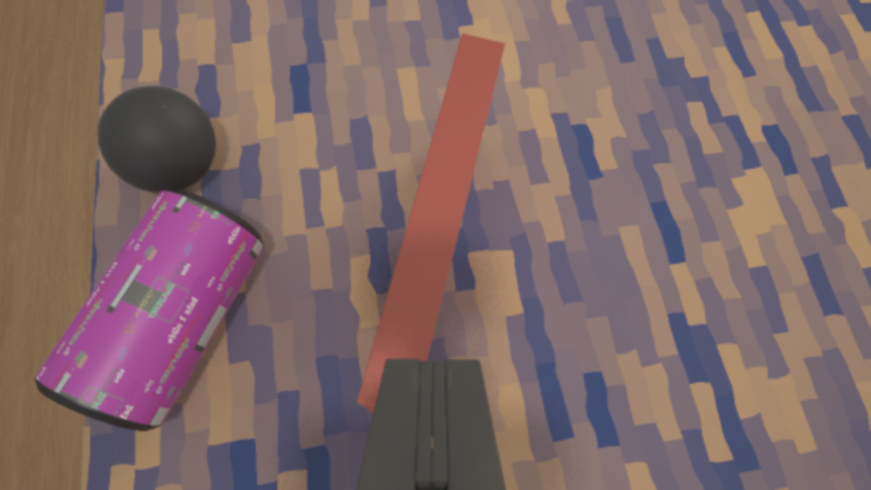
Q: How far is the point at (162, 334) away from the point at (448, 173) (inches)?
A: 6.6
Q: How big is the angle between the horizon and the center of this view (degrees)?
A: 70
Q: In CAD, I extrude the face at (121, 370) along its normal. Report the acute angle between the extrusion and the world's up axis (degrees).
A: 29
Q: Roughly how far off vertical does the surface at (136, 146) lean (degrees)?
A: 53
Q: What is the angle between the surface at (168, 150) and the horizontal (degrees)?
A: 51
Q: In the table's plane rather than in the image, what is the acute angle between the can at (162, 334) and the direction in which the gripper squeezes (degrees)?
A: 68
